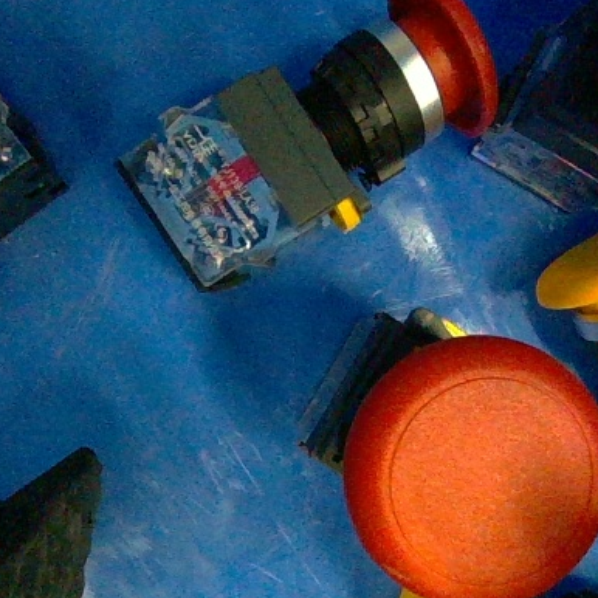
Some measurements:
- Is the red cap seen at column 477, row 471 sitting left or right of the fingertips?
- Right
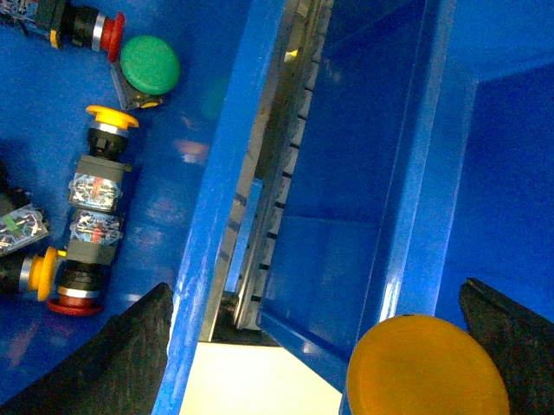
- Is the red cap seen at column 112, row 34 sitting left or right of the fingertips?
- Left
